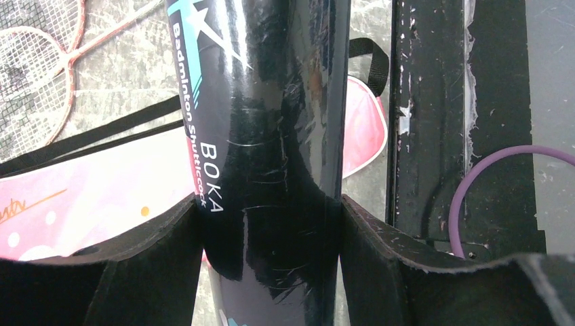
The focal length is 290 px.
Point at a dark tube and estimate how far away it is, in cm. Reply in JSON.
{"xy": [260, 49], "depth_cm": 8.6}
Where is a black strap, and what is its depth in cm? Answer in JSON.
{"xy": [364, 47], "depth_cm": 32.3}
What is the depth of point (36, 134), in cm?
41.1
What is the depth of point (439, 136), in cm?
29.1
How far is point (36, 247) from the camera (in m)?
0.361
